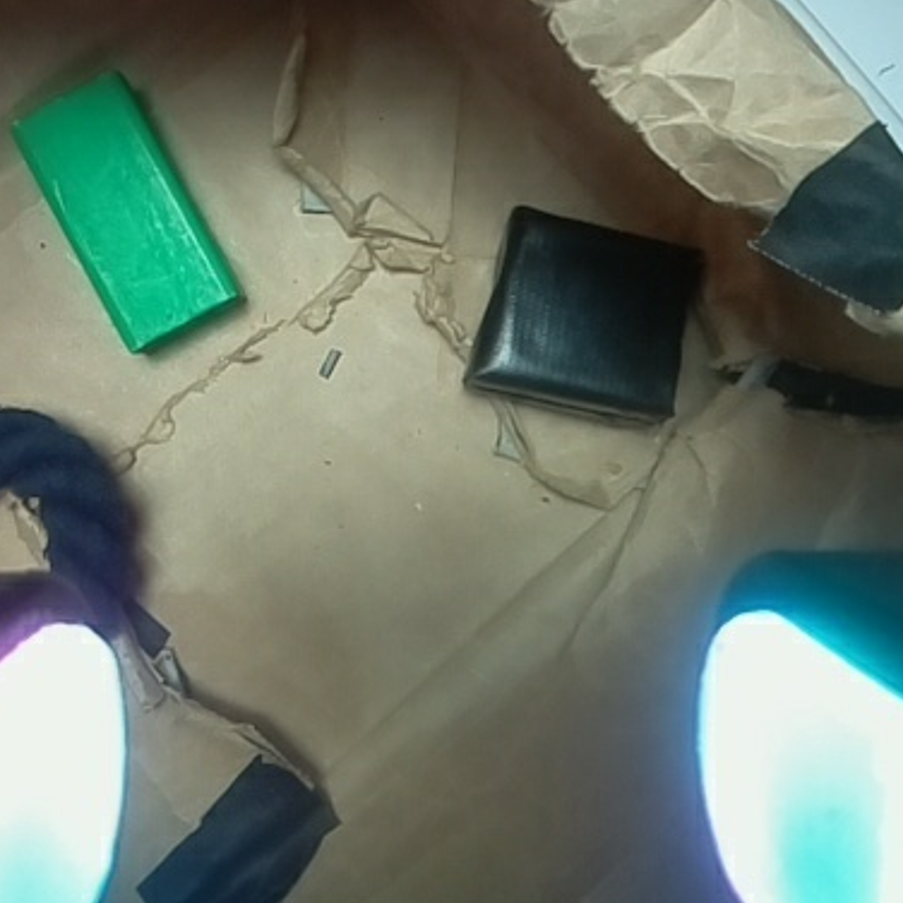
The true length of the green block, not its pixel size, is 7cm.
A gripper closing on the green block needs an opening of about 3cm.
